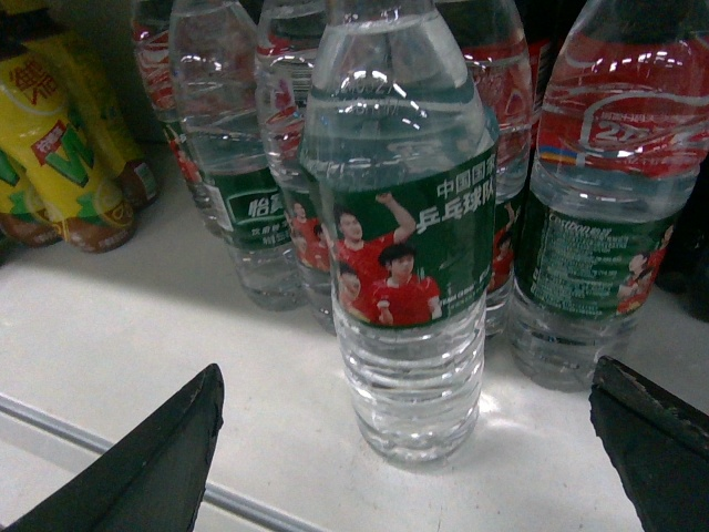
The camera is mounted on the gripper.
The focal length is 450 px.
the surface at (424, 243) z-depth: 13 cm
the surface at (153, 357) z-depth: 31 cm
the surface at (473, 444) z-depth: 23 cm
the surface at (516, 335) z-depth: 25 cm
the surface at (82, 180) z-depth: 38 cm
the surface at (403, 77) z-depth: 12 cm
